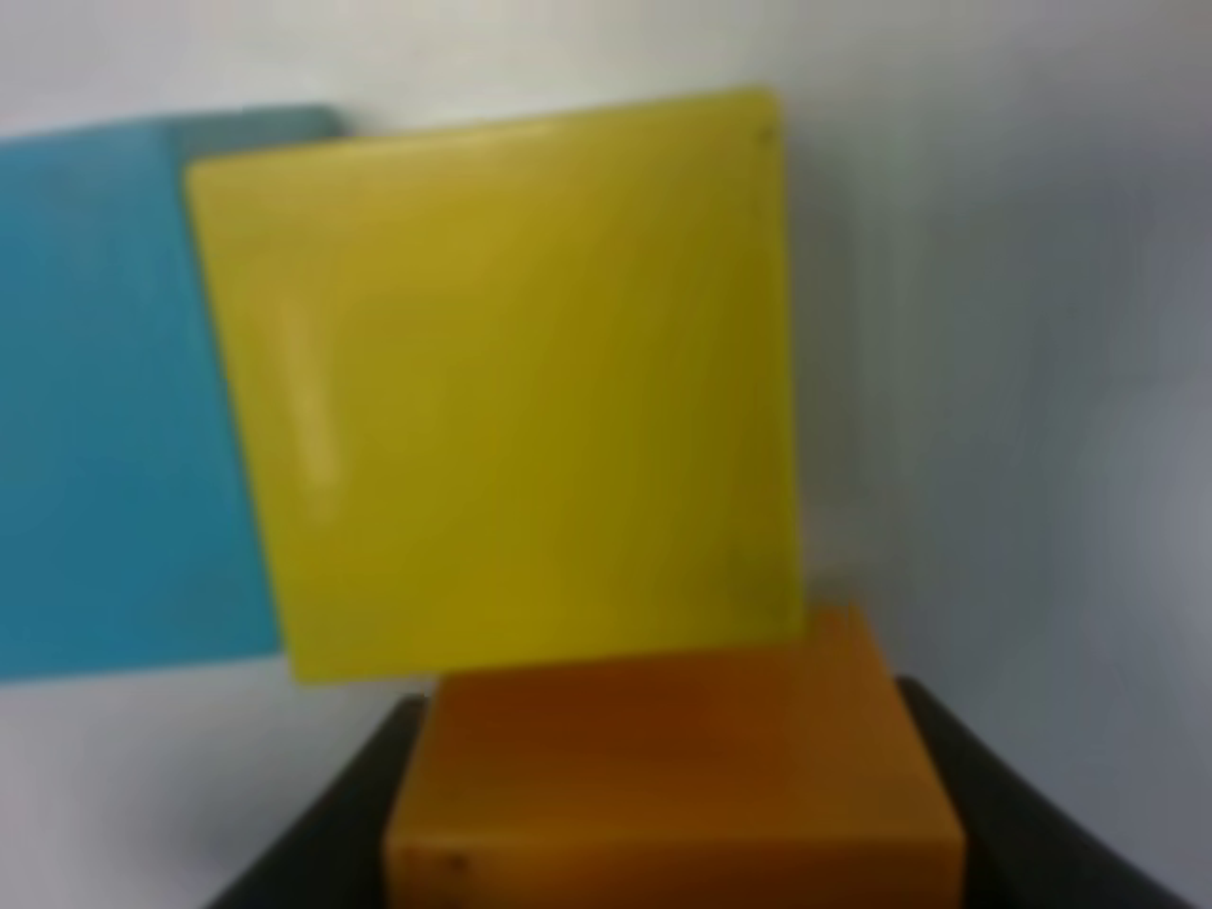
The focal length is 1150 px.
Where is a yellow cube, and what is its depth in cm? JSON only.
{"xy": [502, 339], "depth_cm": 8.6}
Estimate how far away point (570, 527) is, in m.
0.091
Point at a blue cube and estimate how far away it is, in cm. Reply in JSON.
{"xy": [133, 569], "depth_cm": 9.8}
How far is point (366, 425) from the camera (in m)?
0.089
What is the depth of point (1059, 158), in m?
0.121
